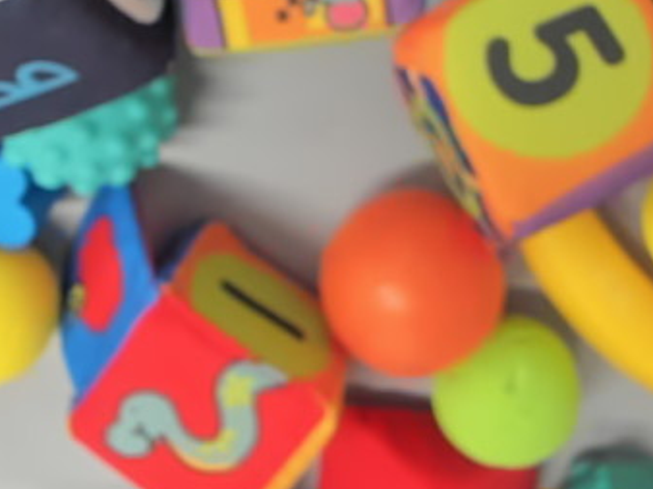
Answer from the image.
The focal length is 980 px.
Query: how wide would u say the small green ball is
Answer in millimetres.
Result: ~59 mm
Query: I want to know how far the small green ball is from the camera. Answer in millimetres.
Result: ~380 mm
